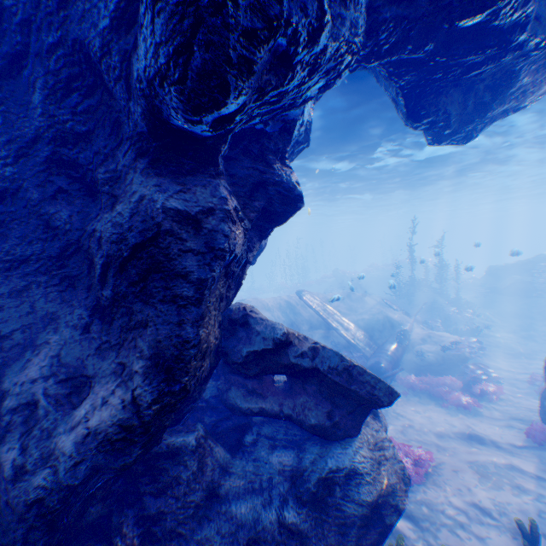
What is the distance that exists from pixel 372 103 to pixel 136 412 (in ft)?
45.7

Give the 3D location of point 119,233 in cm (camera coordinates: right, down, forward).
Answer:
(-195, -50, 347)

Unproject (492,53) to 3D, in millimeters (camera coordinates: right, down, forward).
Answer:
(3961, -3961, 4922)

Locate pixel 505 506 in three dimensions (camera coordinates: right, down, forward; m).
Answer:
(5.75, 5.77, 6.75)

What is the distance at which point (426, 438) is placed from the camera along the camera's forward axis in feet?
32.4

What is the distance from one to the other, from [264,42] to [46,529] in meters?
5.45

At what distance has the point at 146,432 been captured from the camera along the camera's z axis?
3180 millimetres

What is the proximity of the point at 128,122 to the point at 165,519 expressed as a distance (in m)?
5.65

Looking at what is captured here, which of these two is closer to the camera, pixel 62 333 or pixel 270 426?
pixel 62 333

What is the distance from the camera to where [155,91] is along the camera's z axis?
2.96 metres

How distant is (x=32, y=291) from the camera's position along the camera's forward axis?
4.17 m

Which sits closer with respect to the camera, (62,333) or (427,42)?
(62,333)

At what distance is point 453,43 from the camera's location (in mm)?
4738

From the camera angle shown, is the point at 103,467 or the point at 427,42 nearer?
the point at 103,467

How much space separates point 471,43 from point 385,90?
2.46 meters

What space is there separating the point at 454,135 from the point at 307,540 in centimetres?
984

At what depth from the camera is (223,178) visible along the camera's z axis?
14.6 feet

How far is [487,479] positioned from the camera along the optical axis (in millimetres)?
7570

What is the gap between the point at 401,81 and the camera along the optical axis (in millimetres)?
5707

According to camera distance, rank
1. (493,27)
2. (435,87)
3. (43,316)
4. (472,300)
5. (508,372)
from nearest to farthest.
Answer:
(43,316) → (493,27) → (435,87) → (508,372) → (472,300)

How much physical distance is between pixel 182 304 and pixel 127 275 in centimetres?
82

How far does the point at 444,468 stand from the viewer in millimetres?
8102

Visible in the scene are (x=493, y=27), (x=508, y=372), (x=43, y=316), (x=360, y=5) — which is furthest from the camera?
(x=508, y=372)
